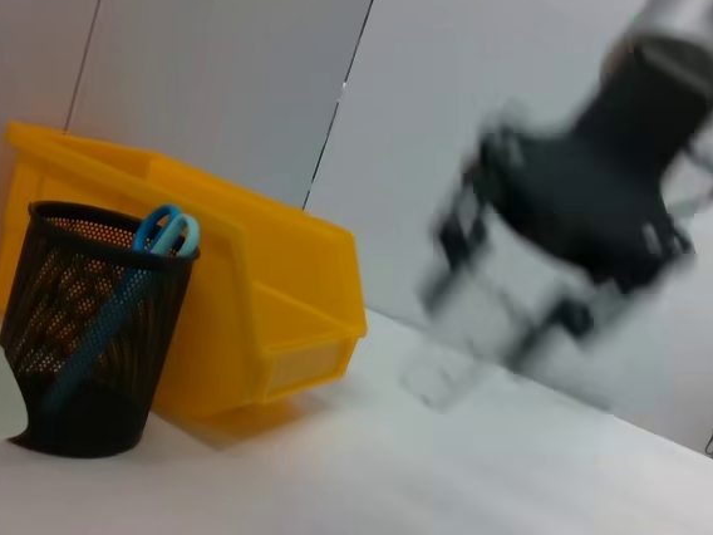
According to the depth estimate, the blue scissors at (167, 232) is 38.3cm from the camera.
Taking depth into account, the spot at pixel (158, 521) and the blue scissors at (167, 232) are 13.8cm apart.
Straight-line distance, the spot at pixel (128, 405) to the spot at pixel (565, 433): 42.4cm.
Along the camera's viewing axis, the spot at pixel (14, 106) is 48.0cm out.
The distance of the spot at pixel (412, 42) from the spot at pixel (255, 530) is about 63.5cm.
